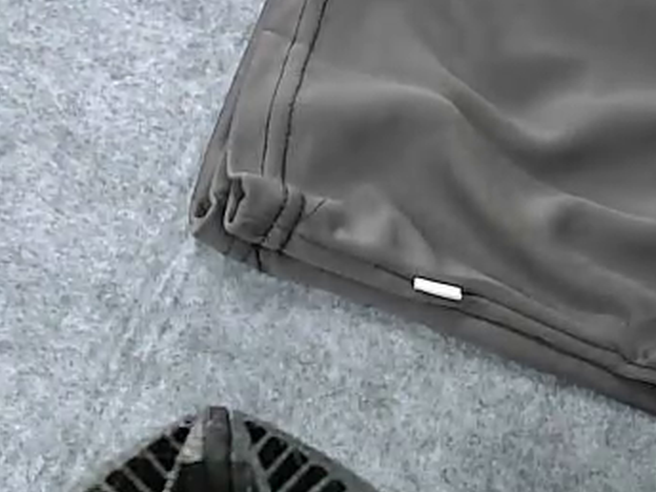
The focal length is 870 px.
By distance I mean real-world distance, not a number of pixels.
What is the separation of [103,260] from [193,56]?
0.077 metres

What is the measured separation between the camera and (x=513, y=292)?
275 millimetres

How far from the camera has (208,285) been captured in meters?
0.273

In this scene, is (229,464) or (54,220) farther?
(54,220)

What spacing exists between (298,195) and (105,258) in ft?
0.217

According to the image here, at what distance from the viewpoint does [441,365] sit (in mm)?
271

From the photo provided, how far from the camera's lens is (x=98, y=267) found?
273 mm

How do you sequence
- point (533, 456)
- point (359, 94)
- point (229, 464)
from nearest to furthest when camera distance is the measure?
point (229, 464) < point (533, 456) < point (359, 94)

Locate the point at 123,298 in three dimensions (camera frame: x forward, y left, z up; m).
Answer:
(0.271, 0.065, -0.017)

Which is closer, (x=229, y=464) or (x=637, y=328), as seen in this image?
(x=229, y=464)

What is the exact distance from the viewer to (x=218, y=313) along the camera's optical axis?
0.271m

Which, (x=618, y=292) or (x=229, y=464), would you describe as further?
(x=618, y=292)

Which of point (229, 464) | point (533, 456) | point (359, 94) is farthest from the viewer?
point (359, 94)

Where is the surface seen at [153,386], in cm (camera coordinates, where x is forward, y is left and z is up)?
(26.3, 5.4, -4.3)

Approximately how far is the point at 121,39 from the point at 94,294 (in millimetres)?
89

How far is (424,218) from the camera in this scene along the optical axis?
282 millimetres

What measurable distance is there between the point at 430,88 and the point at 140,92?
0.097 meters

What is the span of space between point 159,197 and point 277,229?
0.148ft

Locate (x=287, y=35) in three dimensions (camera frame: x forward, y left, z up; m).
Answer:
(0.298, 0.014, 0.071)

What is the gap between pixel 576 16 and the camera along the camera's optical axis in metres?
0.306

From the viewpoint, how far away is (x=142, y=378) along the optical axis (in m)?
0.264

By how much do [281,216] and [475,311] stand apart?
6.8 centimetres

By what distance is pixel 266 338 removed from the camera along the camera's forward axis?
10.61 inches
